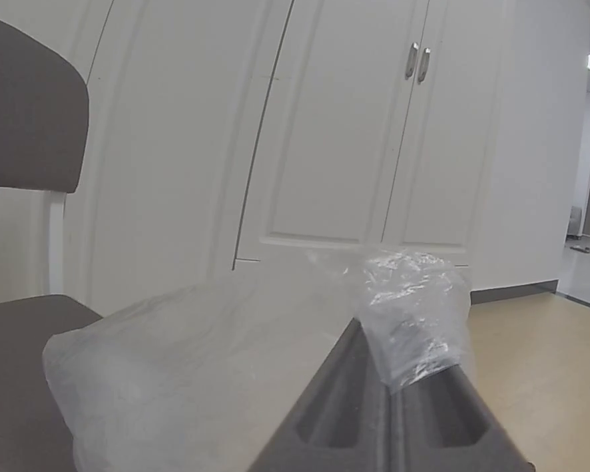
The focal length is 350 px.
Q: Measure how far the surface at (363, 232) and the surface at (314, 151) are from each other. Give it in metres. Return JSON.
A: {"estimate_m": 0.266}
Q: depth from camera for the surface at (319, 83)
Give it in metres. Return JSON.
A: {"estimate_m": 0.800}
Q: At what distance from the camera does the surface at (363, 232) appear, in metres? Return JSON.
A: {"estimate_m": 0.956}
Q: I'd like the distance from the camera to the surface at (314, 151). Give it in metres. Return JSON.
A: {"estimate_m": 0.850}
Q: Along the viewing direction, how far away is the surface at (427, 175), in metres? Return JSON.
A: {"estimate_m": 0.970}
